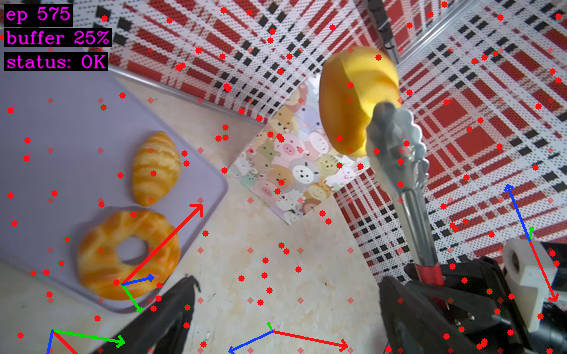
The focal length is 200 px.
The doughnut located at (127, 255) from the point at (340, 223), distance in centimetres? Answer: ~62.7 centimeters.
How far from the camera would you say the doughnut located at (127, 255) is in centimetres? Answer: ~25.8 centimeters.
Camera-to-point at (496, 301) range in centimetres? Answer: ~21.8 centimeters.
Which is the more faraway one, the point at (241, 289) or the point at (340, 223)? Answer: The point at (340, 223).
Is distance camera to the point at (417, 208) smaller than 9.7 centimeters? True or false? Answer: False.
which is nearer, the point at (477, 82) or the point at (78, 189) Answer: The point at (78, 189).
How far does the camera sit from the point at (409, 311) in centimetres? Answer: ~7.2 centimeters.
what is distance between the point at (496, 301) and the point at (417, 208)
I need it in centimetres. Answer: ~14.8 centimeters.
